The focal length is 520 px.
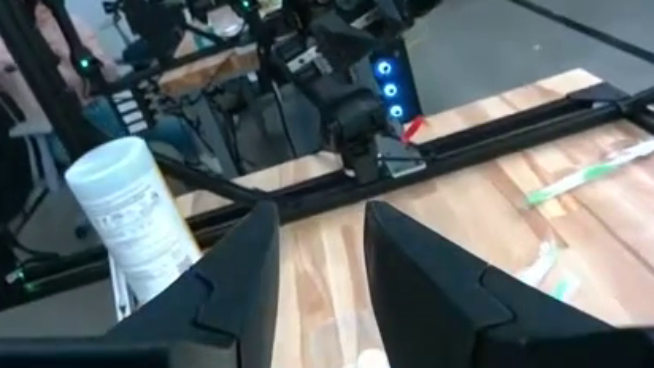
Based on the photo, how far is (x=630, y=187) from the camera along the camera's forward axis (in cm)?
62.2

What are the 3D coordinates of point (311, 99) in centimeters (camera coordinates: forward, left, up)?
(70.0, 2.2, 11.6)

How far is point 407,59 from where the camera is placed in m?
2.29

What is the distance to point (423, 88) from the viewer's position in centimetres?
281.5

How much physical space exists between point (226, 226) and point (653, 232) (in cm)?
53.0

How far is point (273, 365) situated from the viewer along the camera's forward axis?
22.01 inches

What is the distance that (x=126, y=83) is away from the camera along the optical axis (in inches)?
69.00

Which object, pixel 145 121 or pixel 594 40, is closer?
pixel 145 121

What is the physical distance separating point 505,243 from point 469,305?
1.867 feet

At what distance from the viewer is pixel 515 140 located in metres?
0.74

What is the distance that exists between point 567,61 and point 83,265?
8.151 ft

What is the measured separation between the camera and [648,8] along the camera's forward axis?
9.174 feet

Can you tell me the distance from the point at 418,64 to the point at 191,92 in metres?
1.79

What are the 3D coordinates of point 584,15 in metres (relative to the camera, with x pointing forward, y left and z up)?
(2.961, -1.451, 0.957)

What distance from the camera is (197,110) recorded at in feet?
6.06

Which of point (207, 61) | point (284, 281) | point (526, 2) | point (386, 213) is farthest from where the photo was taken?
point (526, 2)

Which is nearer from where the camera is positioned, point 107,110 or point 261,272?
point 261,272

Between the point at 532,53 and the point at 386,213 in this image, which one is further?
the point at 532,53

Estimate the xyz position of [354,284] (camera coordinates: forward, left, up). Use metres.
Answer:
(0.623, -0.031, -0.117)

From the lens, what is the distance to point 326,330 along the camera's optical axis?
579mm

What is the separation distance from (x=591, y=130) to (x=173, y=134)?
4.711ft

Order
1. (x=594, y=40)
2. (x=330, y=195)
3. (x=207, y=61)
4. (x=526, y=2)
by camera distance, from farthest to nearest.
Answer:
(x=526, y=2) → (x=594, y=40) → (x=207, y=61) → (x=330, y=195)

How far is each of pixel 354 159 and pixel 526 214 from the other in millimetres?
232
